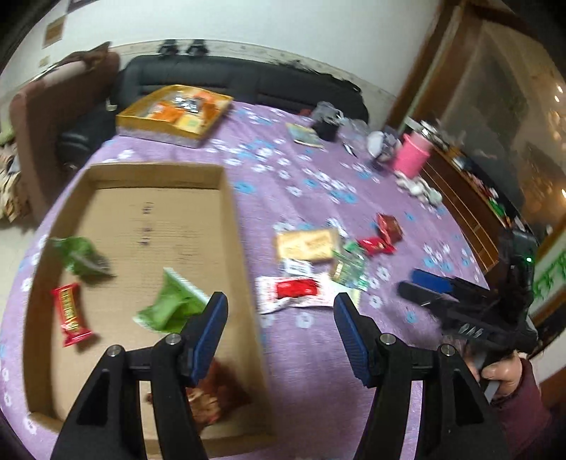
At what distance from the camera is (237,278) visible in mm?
187

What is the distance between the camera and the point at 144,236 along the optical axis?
0.671 ft

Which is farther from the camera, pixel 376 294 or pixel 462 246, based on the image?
pixel 462 246

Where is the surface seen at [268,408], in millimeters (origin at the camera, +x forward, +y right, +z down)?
(118, -9, 117)

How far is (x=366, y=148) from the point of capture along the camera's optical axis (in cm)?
58.6

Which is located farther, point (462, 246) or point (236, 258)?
point (462, 246)

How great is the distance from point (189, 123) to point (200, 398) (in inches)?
17.08

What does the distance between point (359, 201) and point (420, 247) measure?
0.150m

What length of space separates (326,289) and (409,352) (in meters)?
0.147

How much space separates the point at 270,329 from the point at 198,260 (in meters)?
0.099

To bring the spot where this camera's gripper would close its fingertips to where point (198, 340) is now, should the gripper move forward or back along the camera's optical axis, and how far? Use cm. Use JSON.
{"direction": "back", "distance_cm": 5.6}

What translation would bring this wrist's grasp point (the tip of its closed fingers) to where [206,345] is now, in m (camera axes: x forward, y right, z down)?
(-0.053, -0.030, 0.008)

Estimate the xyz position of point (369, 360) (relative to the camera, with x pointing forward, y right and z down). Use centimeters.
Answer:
(6.7, 3.3, 4.5)

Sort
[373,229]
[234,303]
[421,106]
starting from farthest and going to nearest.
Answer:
[421,106], [373,229], [234,303]

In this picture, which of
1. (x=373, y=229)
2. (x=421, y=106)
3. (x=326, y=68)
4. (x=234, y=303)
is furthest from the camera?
(x=326, y=68)

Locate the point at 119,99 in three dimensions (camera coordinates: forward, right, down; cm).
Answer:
(90.2, -105.3, -91.4)

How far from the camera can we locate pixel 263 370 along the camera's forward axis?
13.0 centimetres

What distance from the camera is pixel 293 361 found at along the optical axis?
6.86 inches

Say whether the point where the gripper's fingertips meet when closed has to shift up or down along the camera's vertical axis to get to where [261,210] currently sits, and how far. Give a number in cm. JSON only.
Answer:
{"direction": "up", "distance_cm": 7.4}

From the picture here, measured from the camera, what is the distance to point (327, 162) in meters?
0.450

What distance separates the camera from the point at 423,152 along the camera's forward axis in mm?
469

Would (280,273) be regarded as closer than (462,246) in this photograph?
Yes

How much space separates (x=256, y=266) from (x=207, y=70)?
141.9cm

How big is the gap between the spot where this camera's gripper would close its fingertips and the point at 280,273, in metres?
0.103

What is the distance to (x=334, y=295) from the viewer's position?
210 mm

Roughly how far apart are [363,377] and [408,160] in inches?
24.17

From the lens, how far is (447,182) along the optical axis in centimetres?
92.4
